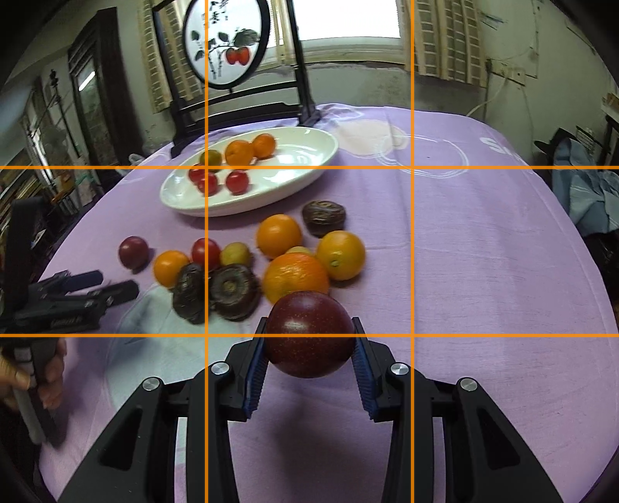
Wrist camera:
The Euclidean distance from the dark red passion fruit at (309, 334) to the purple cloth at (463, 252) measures 6.5 inches.
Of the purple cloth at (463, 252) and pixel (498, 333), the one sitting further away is the purple cloth at (463, 252).
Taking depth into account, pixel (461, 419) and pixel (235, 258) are 7.3 inches apart.
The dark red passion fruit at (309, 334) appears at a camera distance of 3.7 inches.
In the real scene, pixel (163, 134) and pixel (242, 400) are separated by 67.8 inches, point to point.
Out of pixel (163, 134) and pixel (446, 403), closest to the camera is pixel (446, 403).
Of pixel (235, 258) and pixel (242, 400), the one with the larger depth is pixel (235, 258).
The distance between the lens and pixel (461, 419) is 2.0 inches.
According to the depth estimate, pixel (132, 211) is 12.8 inches from the camera.
